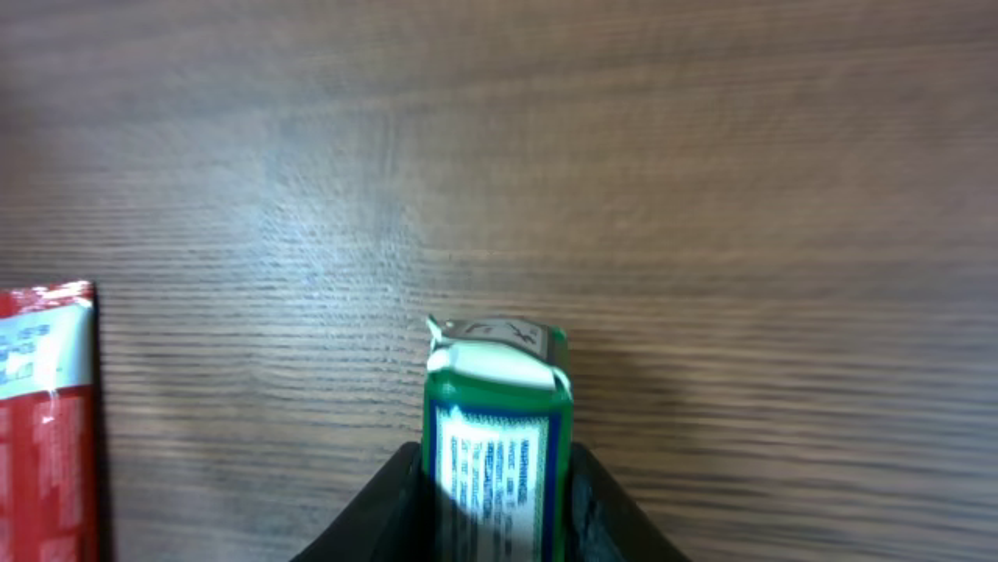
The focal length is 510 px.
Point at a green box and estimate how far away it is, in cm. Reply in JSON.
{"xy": [496, 397], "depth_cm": 7.6}
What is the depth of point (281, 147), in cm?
14.9
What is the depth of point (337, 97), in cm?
14.7
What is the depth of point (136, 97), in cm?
16.1
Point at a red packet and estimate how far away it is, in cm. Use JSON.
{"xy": [47, 313], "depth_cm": 14.9}
